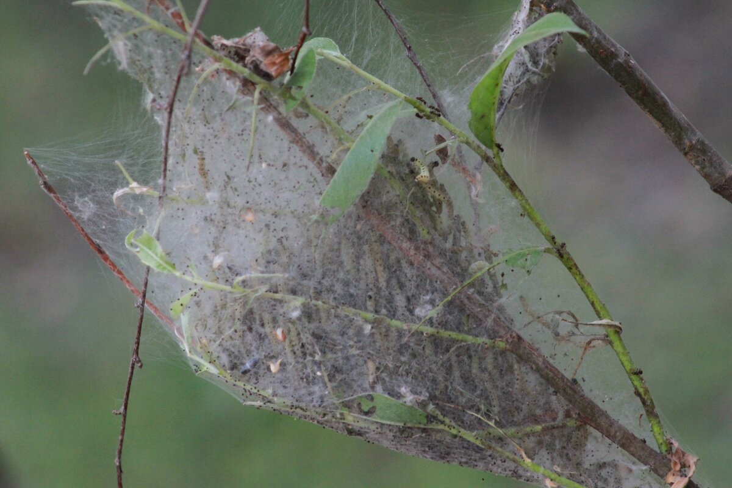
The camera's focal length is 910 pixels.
At what distance from the camera does the green leaf seen at (x=497, y=70) appear (millimetres)?
Answer: 341
What is the maximum extent of the brown dried leaf fragment seen at (x=255, y=53) (millimetres)?
Answer: 31
The bare branch seen at (x=96, y=244), the green stem seen at (x=543, y=231): bigger?
Answer: green stem
What's the physical length of the caterpillar seen at (x=428, y=180) (millimetres)?
Answer: 22
